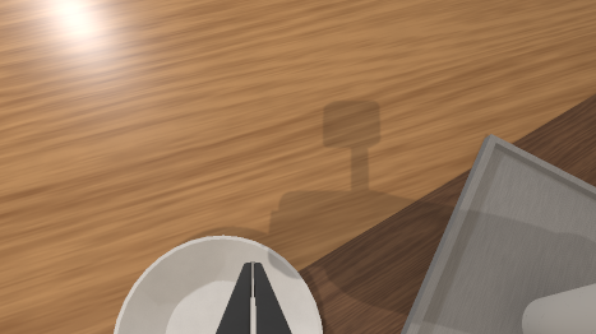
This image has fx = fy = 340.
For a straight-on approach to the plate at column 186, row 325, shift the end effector 5 cm to the left and 9 cm down.
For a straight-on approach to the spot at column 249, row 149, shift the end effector 0 cm to the left and 3 cm up.
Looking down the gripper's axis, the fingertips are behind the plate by 9 cm.
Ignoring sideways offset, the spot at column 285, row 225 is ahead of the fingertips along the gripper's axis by 14 cm.
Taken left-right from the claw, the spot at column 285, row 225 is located 3 cm to the right.
